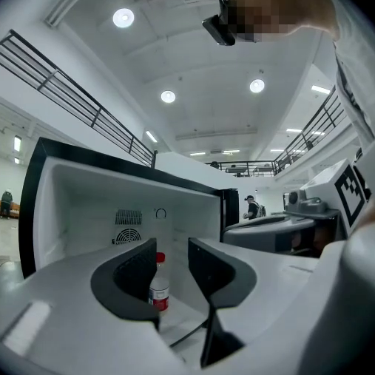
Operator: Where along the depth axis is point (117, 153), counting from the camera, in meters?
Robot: 3.142 m or so.
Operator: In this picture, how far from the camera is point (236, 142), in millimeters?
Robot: I'd say 7375 mm.
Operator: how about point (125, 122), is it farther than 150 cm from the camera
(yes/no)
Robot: Yes.
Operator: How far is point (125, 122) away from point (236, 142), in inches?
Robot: About 278.9 in, straight-line.
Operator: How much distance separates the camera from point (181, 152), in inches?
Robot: Roughly 345.2 in.
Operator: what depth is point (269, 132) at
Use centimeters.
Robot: Depth: 595.4 cm.
